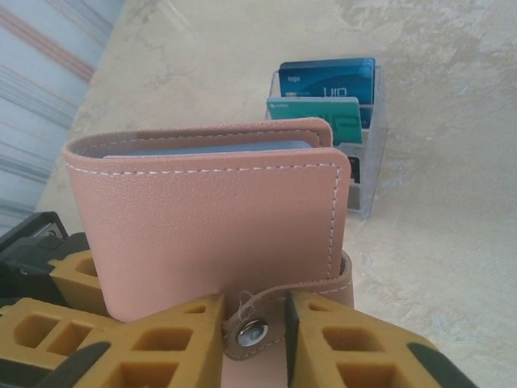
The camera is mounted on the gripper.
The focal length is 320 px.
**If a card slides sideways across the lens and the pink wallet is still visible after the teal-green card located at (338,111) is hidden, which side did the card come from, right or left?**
Right

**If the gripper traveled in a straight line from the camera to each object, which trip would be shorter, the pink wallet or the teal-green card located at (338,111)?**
The pink wallet

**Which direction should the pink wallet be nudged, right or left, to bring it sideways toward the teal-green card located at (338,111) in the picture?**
Right

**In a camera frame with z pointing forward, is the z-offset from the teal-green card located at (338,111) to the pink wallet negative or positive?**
Negative

